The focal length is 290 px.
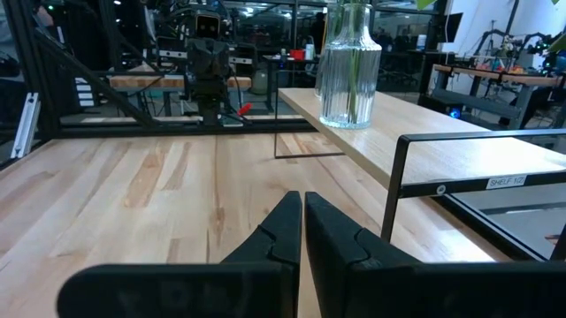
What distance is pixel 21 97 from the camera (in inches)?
24.92

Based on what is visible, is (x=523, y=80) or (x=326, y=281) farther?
(x=523, y=80)

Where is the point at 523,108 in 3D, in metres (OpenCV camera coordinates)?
(2.364, -0.481, 2.756)

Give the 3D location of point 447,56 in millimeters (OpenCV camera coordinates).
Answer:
(2102, -1286, 3597)

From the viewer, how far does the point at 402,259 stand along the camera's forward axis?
6.0 centimetres

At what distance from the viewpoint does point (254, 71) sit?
1.964 feet

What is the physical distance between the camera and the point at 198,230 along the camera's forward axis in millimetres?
377

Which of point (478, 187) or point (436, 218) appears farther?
point (436, 218)

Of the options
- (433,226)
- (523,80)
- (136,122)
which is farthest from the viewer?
(523,80)

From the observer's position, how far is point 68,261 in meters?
0.32

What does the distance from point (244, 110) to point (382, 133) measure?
20.49 inches

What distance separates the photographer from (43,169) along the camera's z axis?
0.52 metres

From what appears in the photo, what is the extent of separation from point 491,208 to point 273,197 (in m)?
0.33

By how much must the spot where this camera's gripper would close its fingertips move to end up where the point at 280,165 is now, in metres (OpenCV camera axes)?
(-0.011, -0.002, 0.472)

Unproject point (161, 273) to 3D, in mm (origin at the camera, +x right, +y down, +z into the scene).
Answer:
(-14, 14, 34)

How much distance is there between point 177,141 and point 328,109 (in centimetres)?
46.2

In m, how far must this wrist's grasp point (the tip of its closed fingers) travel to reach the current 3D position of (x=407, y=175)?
0.13

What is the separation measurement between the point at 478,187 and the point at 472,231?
0.756 feet

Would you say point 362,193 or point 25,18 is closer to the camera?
point 362,193

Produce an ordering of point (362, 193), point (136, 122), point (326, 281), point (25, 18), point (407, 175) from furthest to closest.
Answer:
point (136, 122), point (25, 18), point (362, 193), point (407, 175), point (326, 281)

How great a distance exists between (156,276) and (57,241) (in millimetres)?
411

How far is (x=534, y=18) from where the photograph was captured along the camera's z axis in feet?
10.69

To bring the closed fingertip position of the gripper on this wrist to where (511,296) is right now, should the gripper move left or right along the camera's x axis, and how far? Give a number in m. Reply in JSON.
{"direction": "right", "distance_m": 0.018}

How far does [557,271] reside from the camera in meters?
0.03

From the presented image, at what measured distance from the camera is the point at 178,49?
540 mm

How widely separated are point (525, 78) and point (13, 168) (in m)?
3.61

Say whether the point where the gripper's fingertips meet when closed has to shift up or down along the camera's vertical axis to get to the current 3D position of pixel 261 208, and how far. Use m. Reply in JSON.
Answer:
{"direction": "down", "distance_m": 0.058}
